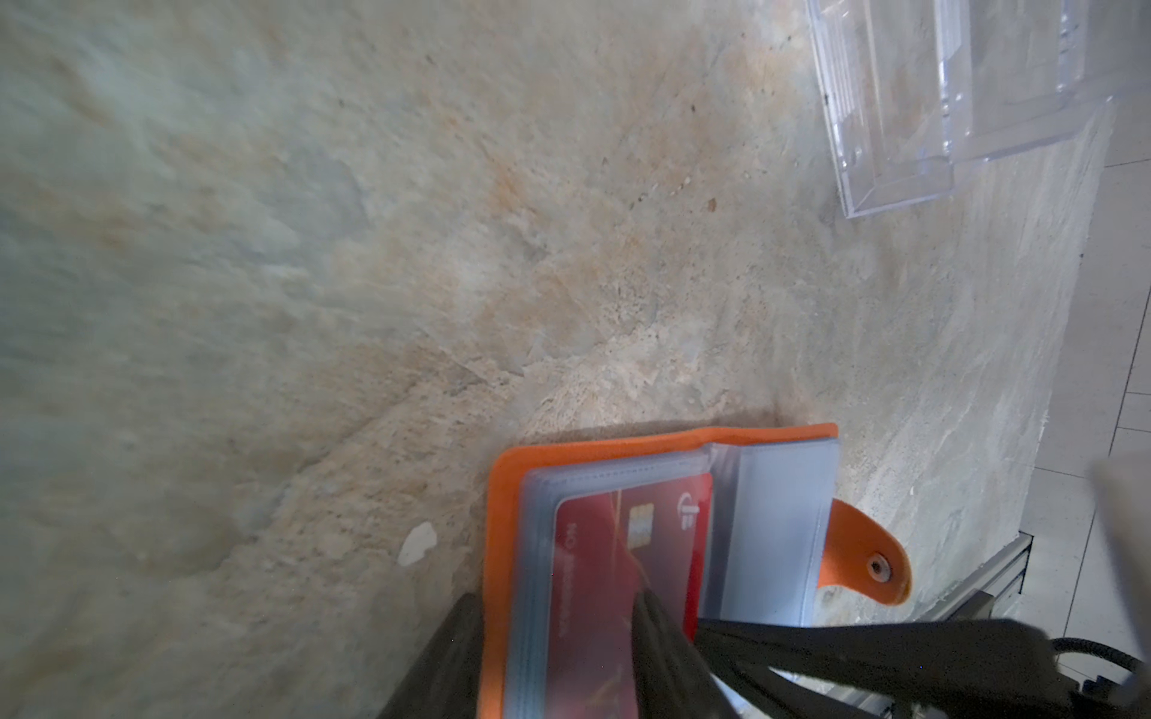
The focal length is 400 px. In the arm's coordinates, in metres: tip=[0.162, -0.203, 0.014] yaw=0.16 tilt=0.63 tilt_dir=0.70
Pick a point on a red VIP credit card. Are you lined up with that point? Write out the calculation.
Red VIP credit card: at (629, 535)
Where the gripper would land if it went straight down: (549, 613)
Error right in the image ≈ 0.023 m
Error up in the image ≈ 0.012 m
Image right, in the arm's axes = (cos(yaw), sin(yaw)) = (cos(0.16), sin(0.16)) = (0.987, 0.159)
Image up, in the arm's axes = (-sin(yaw), cos(yaw)) = (-0.159, 0.987)
Move = error right × image right + error up × image up = 0.023 × (0.987, 0.159) + 0.012 × (-0.159, 0.987) = (0.021, 0.016) m
Target = tip + move = (0.162, -0.203) + (0.021, 0.016) = (0.183, -0.187) m
Distance to move = √(0.021² + 0.016²) = 0.026 m
Lined up (within 0.02 m)? 0.026 ≥ 0.02, so no
